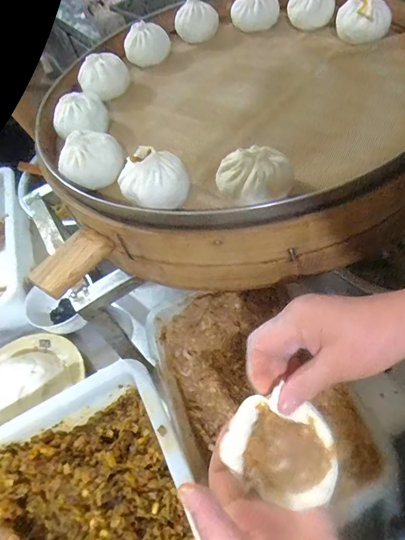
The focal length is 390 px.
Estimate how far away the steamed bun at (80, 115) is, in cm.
47.2
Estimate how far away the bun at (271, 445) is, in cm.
31.4
